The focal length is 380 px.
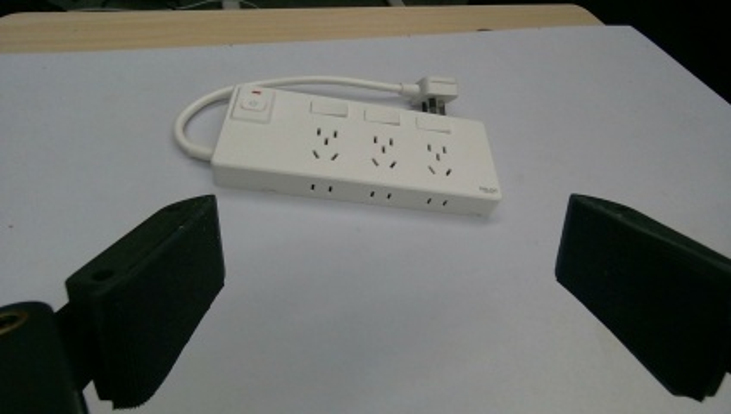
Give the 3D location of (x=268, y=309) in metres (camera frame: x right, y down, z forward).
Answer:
(-0.059, 0.062, 0.226)

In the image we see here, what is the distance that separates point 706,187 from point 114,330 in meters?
0.505

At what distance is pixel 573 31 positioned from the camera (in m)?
0.521

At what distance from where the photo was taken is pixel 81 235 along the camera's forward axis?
230 mm

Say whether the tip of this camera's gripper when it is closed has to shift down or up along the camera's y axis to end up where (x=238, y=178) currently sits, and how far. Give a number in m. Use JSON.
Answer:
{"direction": "up", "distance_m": 0.022}

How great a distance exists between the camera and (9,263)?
0.699 feet

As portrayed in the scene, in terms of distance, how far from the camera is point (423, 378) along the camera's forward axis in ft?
0.725

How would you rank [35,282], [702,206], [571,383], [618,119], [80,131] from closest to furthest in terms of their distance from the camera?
[35,282]
[571,383]
[80,131]
[702,206]
[618,119]

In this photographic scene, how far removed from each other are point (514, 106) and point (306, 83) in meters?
0.219

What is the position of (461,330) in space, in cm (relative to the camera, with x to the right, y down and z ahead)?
(6.2, 8.0, 24.2)

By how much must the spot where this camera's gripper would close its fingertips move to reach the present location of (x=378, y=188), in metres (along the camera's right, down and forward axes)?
(-0.001, -0.015, 0.160)

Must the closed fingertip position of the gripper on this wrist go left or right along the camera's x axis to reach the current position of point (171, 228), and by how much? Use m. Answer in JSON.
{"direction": "left", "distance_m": 0.050}

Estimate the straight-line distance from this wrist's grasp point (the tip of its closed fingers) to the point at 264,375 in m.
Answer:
0.147

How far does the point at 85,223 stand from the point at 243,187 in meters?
0.099

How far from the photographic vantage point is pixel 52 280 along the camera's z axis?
8.34 inches

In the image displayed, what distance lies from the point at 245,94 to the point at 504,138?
0.775 ft

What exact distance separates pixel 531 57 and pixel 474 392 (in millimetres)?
400

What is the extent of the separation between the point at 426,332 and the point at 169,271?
0.634ft

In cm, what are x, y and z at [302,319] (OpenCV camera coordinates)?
(-3.8, 6.8, 22.7)

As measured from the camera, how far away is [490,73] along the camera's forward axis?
419 mm

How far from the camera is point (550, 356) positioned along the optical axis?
24.4cm

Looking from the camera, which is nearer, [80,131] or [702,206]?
[80,131]

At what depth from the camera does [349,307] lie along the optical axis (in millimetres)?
237

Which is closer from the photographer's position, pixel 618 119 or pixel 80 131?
pixel 80 131

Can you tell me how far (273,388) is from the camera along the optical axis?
203mm

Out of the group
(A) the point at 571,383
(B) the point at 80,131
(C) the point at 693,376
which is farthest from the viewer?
(B) the point at 80,131

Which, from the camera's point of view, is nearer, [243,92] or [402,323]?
[402,323]
